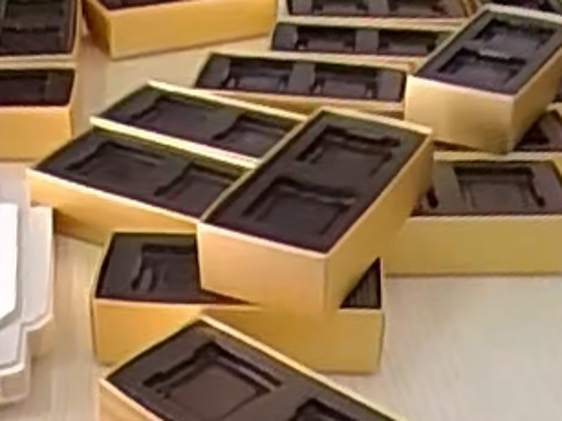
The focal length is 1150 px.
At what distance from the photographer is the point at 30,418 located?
431 mm

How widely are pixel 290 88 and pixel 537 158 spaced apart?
0.150 m

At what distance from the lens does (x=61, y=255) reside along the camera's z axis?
55.1 cm

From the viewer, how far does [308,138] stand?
49.9 cm

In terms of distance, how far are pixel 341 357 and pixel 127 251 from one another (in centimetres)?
10.6

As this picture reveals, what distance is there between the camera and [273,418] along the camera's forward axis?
15.33 inches

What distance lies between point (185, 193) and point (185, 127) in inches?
2.13

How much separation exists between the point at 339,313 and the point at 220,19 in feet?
1.236

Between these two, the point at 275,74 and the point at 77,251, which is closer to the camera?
the point at 77,251

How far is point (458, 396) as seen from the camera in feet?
1.469

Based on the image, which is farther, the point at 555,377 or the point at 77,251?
the point at 77,251

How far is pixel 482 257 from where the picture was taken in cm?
51.2

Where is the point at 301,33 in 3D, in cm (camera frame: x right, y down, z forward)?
(1.2, -10.8, 70.8)

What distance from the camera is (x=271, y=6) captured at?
764mm

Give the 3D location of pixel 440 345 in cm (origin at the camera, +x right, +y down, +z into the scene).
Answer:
(6.6, 5.6, 47.5)

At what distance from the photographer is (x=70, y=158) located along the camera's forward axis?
0.559 metres

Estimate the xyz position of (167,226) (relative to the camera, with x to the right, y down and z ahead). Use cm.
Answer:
(-4.9, 0.7, 49.7)

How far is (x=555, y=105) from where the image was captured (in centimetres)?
60.4

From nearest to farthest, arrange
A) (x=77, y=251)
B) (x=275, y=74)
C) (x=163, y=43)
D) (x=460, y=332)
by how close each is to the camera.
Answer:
(x=460, y=332)
(x=77, y=251)
(x=275, y=74)
(x=163, y=43)

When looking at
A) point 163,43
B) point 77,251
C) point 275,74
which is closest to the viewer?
point 77,251

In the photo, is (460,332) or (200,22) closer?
(460,332)

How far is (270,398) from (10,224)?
8.26 inches

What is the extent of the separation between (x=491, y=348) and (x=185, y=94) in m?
0.237
